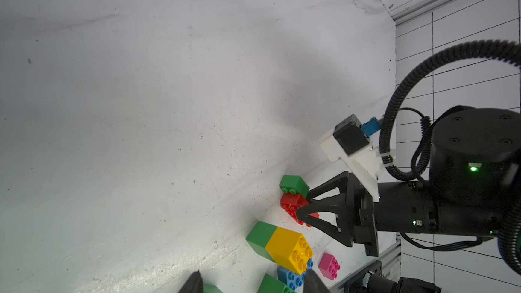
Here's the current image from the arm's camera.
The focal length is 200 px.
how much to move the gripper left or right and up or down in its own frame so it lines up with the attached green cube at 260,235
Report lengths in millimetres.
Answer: 20 mm right, then 110 mm down
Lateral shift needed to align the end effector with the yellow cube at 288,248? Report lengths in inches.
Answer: 1.9 in right
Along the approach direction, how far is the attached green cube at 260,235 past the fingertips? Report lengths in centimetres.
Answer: approx. 13.6 cm
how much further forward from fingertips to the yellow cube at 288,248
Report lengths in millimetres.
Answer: approx. 101 mm
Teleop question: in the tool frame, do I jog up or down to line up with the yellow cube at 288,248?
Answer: down
